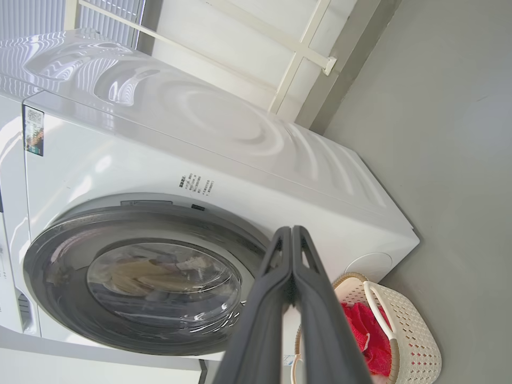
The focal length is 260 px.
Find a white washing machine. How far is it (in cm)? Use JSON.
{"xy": [130, 180], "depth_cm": 38.5}
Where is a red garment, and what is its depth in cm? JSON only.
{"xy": [367, 332], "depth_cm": 47.6}
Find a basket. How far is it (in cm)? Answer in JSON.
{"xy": [415, 352], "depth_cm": 38.5}
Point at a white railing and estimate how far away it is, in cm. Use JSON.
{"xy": [298, 46], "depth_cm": 111.1}
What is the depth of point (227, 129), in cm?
52.2
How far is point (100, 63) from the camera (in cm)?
48.8
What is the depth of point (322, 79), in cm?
119.1
